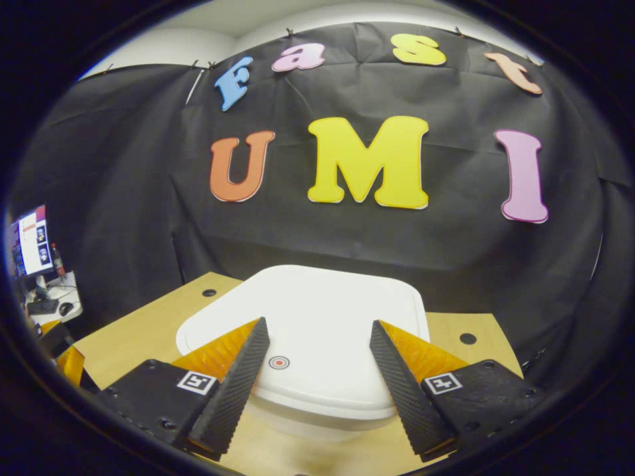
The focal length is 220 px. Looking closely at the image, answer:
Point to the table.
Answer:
(147, 330)

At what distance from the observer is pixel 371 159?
52.7cm

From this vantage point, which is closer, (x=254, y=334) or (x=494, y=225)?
(x=254, y=334)

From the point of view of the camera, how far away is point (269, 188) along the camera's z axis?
26.46 inches

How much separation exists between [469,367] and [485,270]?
22.45 inches

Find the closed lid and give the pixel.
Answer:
(325, 304)

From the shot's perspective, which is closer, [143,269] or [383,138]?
[383,138]

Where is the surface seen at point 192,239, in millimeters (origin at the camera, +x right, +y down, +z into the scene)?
(-593, 2, 874)

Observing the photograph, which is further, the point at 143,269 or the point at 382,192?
the point at 143,269

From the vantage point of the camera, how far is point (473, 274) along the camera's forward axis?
18.64 inches

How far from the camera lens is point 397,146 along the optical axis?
1.607 ft

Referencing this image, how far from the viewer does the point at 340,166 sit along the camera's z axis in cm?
56.5

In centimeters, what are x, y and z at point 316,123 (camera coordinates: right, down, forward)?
(-0.5, -40.2, 56.2)

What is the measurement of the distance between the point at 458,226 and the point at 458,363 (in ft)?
1.648

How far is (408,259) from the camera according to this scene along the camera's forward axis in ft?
1.778

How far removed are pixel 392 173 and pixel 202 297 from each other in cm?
76.4

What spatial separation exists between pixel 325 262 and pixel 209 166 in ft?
2.145

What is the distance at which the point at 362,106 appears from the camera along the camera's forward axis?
1.627 feet

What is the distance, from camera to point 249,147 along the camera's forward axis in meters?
0.676
